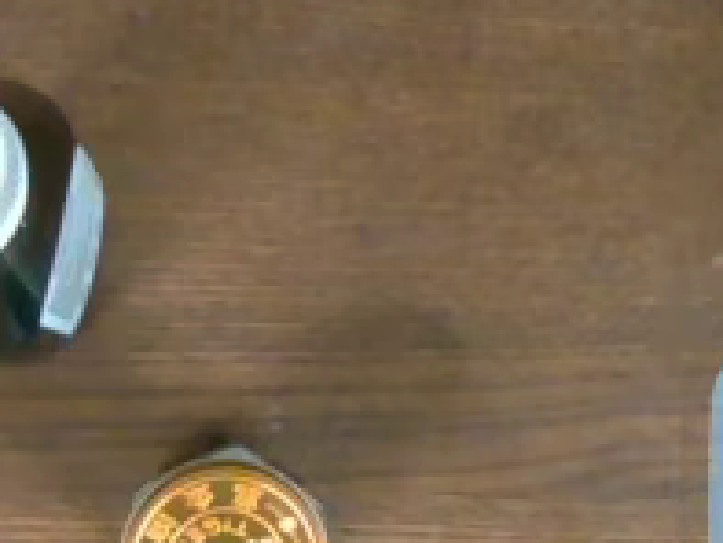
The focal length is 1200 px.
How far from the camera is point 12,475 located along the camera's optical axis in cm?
27.3

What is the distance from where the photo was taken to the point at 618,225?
0.969ft

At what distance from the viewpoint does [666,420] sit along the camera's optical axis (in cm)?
29.2

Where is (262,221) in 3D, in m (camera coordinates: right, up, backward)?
(-0.023, 0.011, -0.286)

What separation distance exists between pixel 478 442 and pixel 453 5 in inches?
4.22

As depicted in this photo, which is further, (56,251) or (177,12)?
(177,12)

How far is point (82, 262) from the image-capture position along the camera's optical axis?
0.245 metres

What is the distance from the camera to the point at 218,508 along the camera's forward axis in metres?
0.226

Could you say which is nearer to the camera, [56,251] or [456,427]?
[56,251]

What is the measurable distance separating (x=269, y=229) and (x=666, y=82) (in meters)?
0.107

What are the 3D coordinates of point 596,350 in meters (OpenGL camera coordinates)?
(0.058, -0.020, -0.291)

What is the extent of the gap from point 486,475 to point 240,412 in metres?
0.061

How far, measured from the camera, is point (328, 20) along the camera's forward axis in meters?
0.293

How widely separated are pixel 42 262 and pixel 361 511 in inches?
4.24

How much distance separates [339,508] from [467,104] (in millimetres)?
103

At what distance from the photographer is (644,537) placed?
0.945ft

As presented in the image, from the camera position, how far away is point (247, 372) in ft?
0.924

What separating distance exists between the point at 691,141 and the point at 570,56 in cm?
3.7

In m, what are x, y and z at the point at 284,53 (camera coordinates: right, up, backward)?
(-0.018, 0.052, -0.290)

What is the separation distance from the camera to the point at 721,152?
30.0 cm
